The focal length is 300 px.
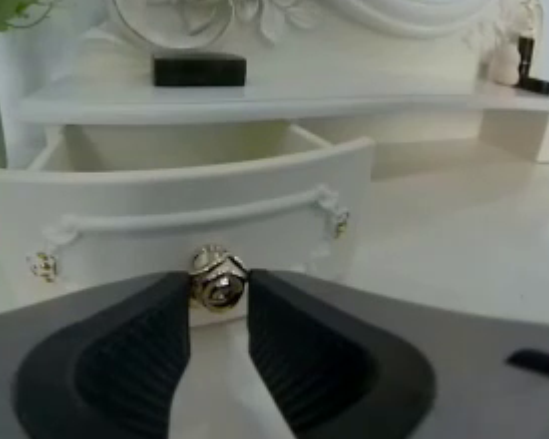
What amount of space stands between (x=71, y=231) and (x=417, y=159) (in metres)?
0.356

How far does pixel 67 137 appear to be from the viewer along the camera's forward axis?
0.489 ft

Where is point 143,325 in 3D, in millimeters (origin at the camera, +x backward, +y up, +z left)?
(-79, -30, 34)

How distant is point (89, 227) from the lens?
100 millimetres

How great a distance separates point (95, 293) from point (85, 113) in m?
0.098

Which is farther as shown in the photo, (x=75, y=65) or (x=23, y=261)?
(x=75, y=65)

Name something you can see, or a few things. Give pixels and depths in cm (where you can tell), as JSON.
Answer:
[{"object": "tabletop", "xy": [511, 231]}, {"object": "drawer", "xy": [169, 201], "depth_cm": 10.8}]

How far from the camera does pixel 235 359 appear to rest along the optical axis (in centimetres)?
14.4

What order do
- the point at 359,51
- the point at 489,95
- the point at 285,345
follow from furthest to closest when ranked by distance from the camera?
the point at 359,51 > the point at 489,95 > the point at 285,345

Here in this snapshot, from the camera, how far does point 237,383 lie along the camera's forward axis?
135mm

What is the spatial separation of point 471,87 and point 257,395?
1.365ft

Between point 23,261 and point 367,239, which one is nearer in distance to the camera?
point 23,261

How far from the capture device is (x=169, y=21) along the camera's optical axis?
21.7 centimetres

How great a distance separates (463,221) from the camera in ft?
0.836

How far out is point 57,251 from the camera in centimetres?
10.1

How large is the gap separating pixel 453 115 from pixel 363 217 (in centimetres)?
28.0

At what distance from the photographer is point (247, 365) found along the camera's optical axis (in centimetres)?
14.2

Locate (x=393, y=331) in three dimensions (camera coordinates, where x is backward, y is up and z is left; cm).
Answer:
(-7.6, -2.8, -2.9)
